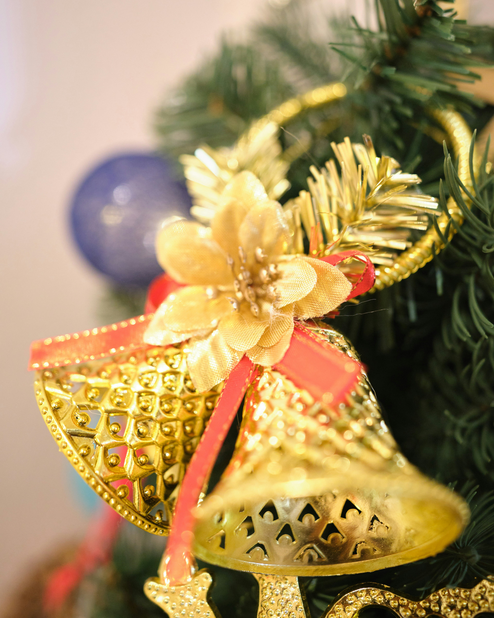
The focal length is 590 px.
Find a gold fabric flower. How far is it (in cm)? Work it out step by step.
Location: (239, 284)
Edge pixels: (191, 377), (279, 206)
Apparent span = √((279 - 191)² + (377 - 206)²) = 192 px
Physical span ≈ 4.5 cm
Distance = focal length × physical span / apparent span = 590 × 4.5 / 192 = 13.8 cm
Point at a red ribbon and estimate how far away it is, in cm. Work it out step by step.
Location: (296, 364)
Edge pixels: (29, 367), (372, 283)
Apparent span = √((372 - 29)² + (367 - 283)²) = 353 px
Physical span ≈ 7.6 cm
Distance = focal length × physical span / apparent span = 590 × 7.6 / 353 = 12.7 cm
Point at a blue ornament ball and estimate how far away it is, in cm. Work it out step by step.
Location: (126, 214)
Edge pixels: (107, 276), (147, 154)
Apparent span = √((147 - 107)² + (276 - 154)²) = 128 px
Physical span ≈ 4.3 cm
Distance = focal length × physical span / apparent span = 590 × 4.3 / 128 = 19.8 cm
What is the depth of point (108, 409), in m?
0.133
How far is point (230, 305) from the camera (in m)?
0.139
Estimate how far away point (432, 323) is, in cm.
17.0
